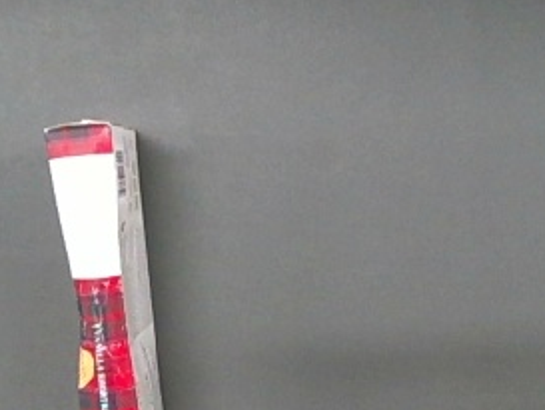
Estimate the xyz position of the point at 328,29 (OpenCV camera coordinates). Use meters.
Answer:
(0.036, -0.113, 0.521)

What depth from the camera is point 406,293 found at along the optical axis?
0.54 metres

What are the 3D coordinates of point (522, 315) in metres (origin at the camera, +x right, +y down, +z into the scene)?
(0.174, 0.077, 0.538)

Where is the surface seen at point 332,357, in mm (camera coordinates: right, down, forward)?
(42, 107, 537)

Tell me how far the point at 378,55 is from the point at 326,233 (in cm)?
12.1

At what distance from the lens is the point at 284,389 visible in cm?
53.8

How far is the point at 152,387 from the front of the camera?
20.83 inches

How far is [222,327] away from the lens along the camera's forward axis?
534mm

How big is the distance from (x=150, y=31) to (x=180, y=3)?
26 millimetres

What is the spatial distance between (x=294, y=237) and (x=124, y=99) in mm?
145

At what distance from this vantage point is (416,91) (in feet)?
1.72

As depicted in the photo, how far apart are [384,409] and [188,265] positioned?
0.17 m

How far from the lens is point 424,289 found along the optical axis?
53.5cm

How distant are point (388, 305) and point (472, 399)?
0.09 meters

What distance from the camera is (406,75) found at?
20.61 inches

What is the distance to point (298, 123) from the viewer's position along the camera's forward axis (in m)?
0.52

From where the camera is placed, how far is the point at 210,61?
1.706ft

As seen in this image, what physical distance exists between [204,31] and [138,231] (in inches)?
5.40
